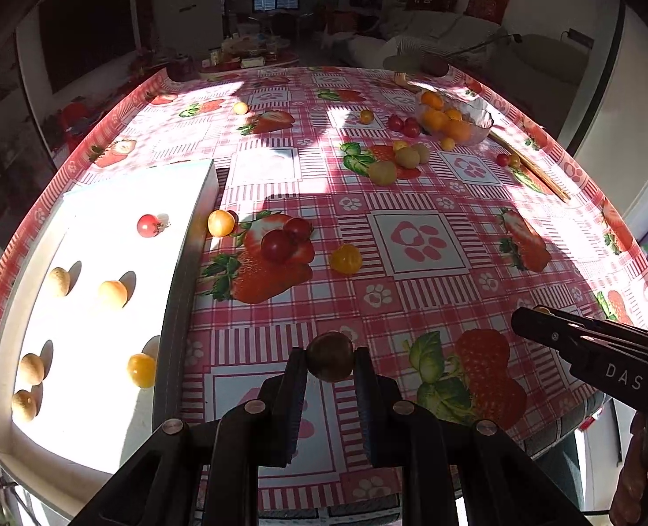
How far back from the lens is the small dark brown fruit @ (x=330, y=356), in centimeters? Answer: 10.7 cm.
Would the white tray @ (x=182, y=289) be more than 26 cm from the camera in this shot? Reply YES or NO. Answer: NO.
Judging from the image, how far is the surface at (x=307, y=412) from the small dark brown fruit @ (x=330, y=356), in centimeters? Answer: 5.1 cm.
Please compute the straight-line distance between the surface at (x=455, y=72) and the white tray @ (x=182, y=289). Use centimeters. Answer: 79.9 cm.
